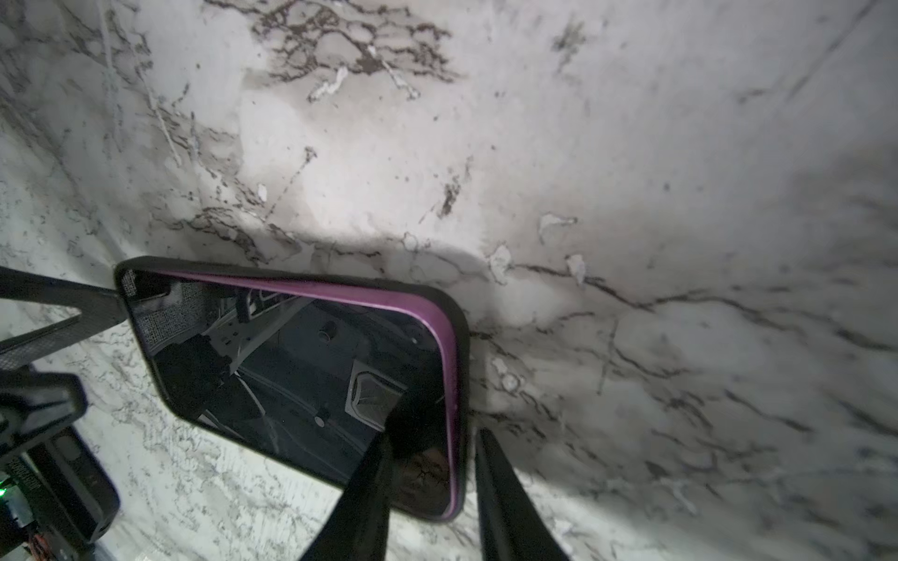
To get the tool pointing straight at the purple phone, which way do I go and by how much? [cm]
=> 4.9 centimeters left and 1.5 centimeters up, roughly.
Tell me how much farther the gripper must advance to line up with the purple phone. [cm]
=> Roughly 2.1 centimeters.
